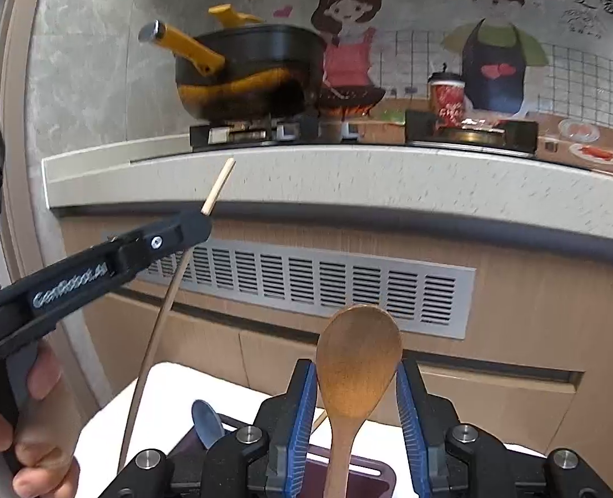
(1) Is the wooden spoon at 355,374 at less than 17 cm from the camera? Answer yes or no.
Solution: Yes
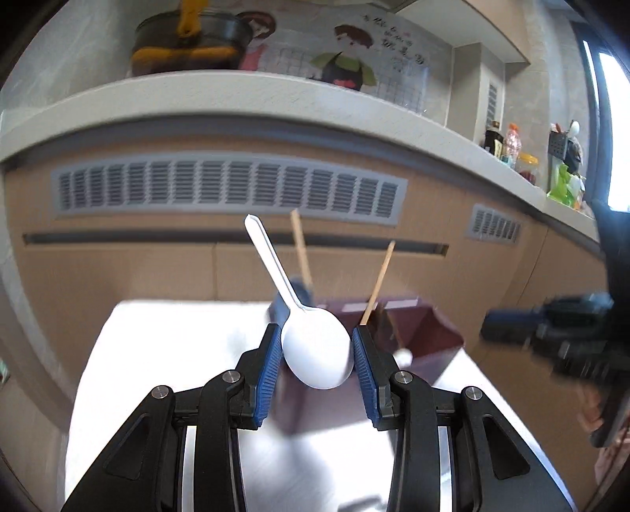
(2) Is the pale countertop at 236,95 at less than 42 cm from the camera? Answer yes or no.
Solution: Yes
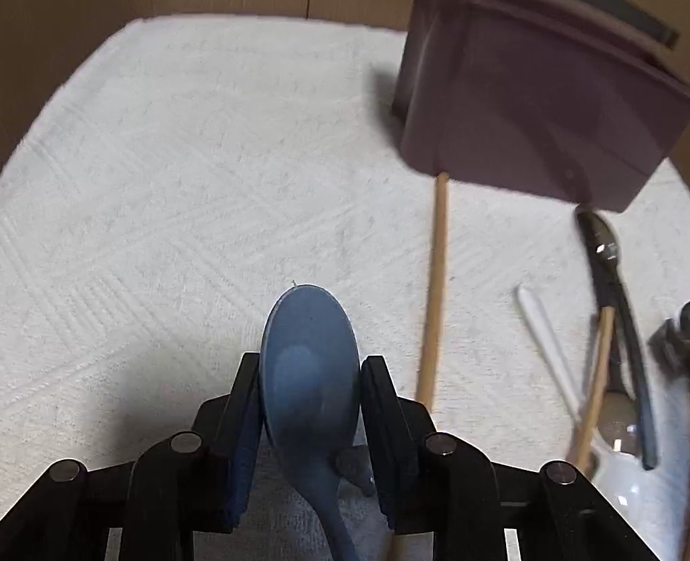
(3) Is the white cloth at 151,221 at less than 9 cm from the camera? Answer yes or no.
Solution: No
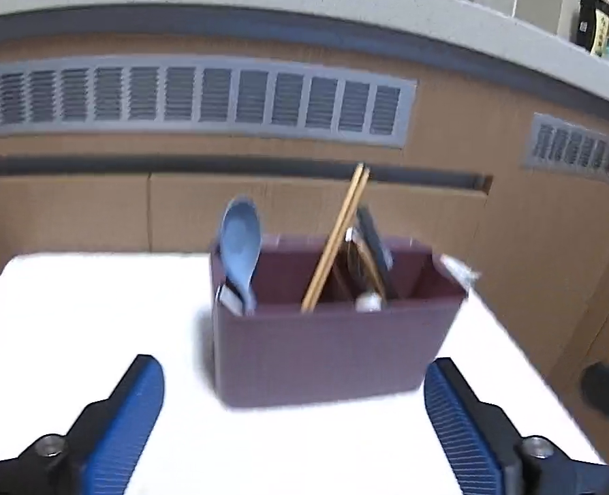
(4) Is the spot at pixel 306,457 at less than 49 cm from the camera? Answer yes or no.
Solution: Yes
